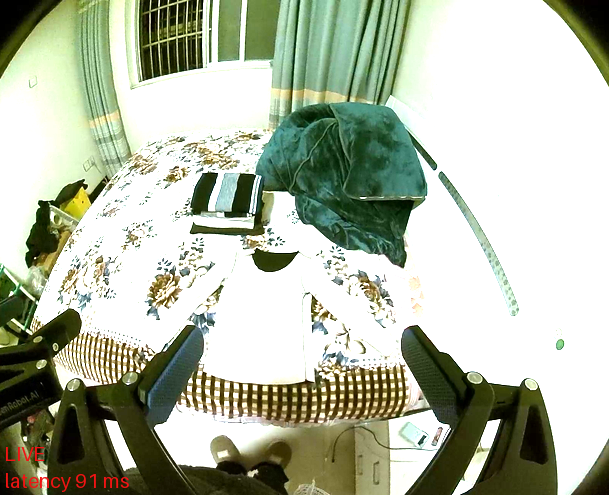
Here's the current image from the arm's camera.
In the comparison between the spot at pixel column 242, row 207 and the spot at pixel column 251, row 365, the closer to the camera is the spot at pixel column 251, row 365.
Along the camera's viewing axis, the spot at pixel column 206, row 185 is 26.1 in out.
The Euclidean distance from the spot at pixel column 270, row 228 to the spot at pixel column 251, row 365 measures 16.3 in.
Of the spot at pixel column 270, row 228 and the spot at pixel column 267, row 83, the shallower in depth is the spot at pixel column 270, row 228.
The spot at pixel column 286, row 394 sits 15.0 in from the camera.
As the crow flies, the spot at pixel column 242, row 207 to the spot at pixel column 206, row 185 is 6.0 in.
